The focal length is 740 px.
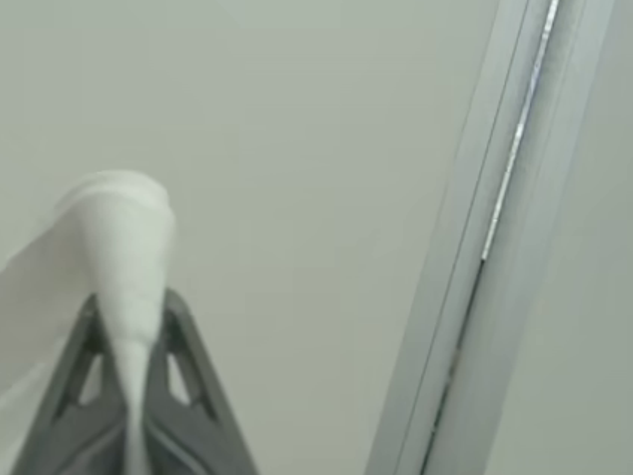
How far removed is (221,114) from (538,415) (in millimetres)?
323

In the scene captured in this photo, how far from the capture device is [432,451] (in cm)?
53.4

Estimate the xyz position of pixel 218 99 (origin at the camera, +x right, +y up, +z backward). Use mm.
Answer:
(-81, 114, -601)

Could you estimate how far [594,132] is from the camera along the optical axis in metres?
0.578

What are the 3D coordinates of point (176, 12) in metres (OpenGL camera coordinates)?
(-0.119, 0.193, -0.622)

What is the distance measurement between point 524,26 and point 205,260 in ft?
0.965

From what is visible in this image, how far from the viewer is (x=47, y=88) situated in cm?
61.6

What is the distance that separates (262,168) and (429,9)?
6.91 inches

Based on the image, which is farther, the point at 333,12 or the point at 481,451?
the point at 333,12

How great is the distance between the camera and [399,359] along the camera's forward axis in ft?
1.787

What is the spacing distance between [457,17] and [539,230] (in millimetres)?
175

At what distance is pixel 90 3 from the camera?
0.631 metres

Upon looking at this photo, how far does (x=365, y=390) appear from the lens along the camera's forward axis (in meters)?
0.541

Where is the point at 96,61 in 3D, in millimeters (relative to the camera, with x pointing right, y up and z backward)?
(-190, 154, -618)

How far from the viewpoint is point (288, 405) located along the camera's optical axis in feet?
1.776

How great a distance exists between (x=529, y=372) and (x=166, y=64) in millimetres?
367

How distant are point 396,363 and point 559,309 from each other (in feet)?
0.379

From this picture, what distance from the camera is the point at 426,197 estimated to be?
571 mm

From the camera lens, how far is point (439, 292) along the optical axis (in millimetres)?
554
